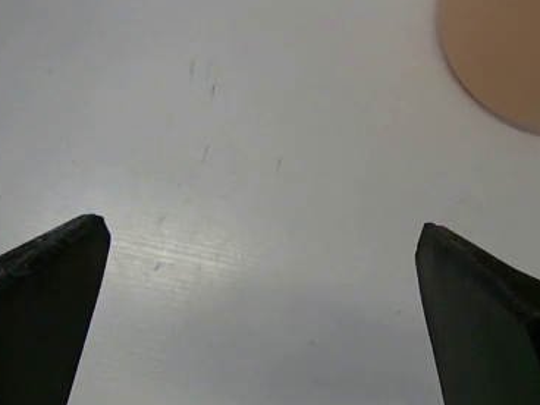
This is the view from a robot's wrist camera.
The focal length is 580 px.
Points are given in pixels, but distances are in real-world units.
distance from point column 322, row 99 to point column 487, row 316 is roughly 0.423 m
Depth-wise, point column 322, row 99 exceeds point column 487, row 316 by 0.408 m.
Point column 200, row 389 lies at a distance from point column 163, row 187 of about 0.166 m.
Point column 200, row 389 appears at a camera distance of 0.466 m.
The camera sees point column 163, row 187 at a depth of 0.486 m.
